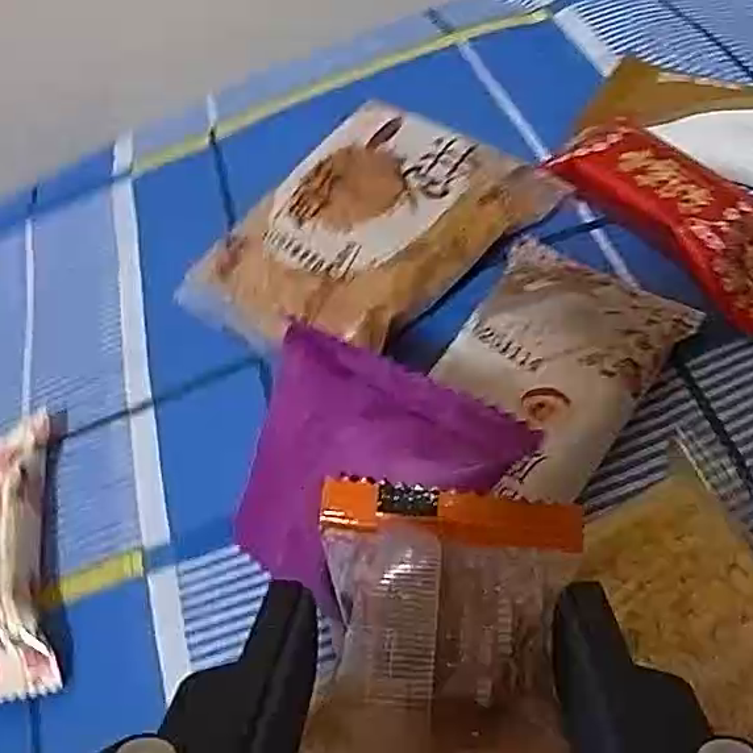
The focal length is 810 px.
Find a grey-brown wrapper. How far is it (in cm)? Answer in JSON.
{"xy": [577, 367], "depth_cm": 17.4}
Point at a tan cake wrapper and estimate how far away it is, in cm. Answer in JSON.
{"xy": [366, 229], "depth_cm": 20.1}
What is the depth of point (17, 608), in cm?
17.1
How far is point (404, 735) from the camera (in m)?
0.106
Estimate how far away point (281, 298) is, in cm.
20.0
